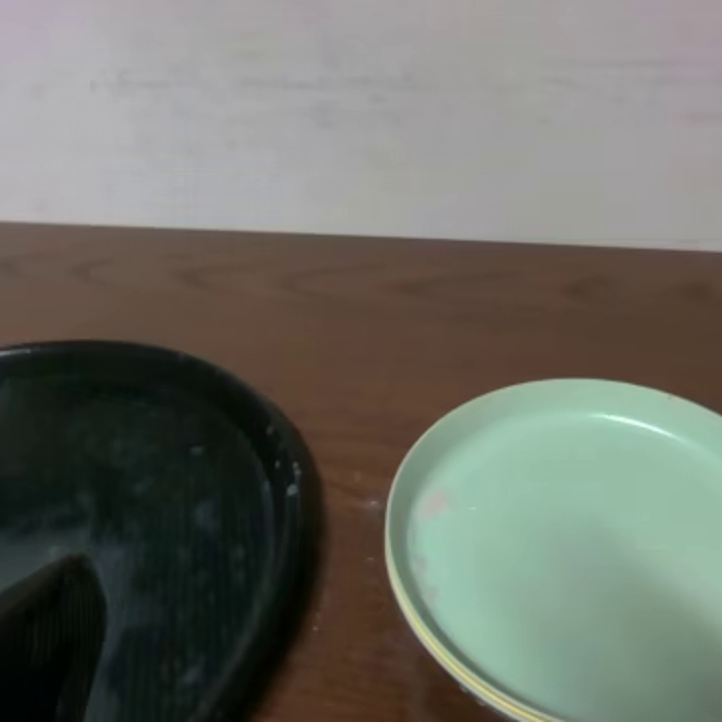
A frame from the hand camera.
**Side offset from my fingertips to the plate at (586, 494)? Round it.**
3in to the right

**Give me the depth of the plate at (586, 494). Round it.**
13in

